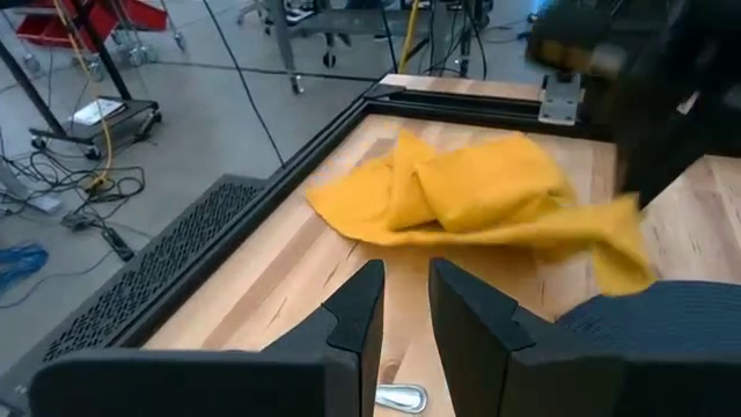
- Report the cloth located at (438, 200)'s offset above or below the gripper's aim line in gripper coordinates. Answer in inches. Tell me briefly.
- Go 2.4 in down.
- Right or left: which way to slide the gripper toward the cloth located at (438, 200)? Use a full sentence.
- Aligning the TCP with the cloth requires a shift to the right.
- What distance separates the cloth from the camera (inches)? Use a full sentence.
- In this image, the depth of the cloth is roughly 14.7 in.
